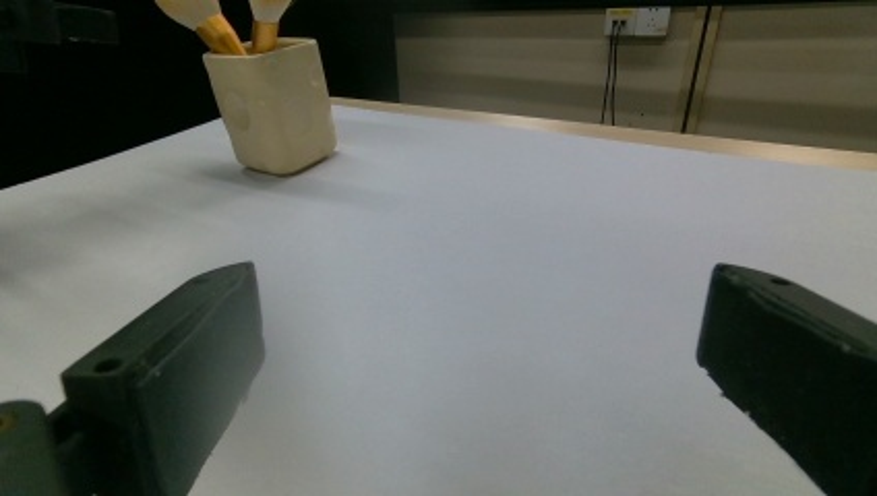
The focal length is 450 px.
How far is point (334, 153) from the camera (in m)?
0.461
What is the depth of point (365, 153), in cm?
45.3
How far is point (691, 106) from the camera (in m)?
1.308
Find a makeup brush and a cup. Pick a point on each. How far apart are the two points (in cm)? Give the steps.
Makeup brush: pixel (214, 25), depth ≈ 38.1 cm
Cup: pixel (269, 85), depth ≈ 37.4 cm
Difference across the image ≈ 7.4 cm
Depth difference = 38.1 - 37.4 = 0.7 cm
Distance = √(difference across the image² + depth difference²) = √(7.4² + 0.7²) = 7.4 cm
